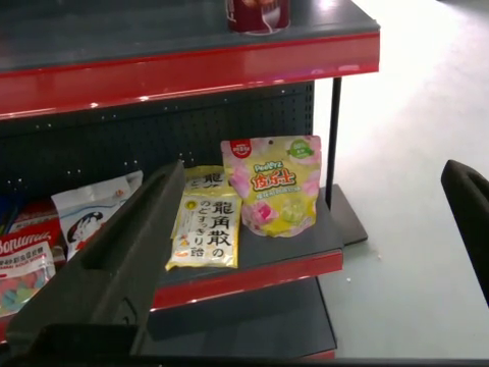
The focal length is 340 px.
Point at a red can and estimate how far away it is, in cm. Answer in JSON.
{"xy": [259, 16], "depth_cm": 32.4}
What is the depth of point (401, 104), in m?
1.92
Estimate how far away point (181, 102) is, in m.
0.70
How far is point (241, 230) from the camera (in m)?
0.69
